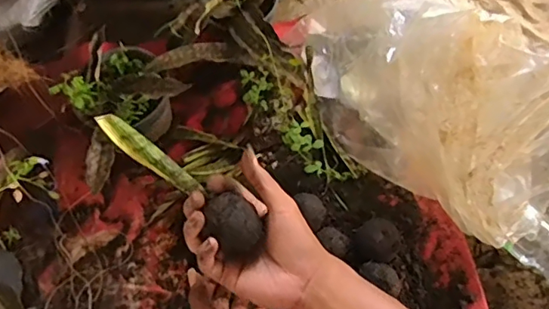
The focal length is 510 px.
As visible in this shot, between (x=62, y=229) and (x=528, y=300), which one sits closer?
(x=528, y=300)

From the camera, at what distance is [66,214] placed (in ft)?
2.479

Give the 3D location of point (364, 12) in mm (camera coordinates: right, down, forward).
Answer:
(127, -201, 711)

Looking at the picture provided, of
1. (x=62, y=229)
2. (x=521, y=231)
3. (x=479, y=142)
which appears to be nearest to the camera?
(x=479, y=142)

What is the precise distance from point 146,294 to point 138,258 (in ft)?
0.172

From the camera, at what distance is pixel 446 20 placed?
20.90 inches

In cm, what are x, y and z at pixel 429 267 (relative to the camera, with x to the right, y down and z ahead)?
(21.0, 15.3, 68.5)

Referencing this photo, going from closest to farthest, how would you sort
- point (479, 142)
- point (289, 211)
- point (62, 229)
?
point (289, 211)
point (479, 142)
point (62, 229)

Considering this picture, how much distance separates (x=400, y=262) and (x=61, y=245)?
472 millimetres

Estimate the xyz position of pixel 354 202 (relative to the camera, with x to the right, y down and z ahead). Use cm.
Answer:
(11.4, 6.8, 72.2)

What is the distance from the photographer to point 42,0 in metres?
0.867

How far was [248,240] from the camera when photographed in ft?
1.352

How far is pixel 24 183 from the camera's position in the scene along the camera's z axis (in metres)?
0.645

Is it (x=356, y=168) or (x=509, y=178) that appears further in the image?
(x=356, y=168)

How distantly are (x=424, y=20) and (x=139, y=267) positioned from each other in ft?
1.640

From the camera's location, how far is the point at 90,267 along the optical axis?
0.730 m

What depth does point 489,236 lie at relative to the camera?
575 mm

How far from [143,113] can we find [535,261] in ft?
1.828

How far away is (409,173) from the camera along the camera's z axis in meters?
0.717

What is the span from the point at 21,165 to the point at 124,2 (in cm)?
40.1

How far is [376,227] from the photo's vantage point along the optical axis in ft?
2.171

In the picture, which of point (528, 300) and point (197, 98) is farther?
point (197, 98)

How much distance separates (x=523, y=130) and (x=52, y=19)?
787 millimetres
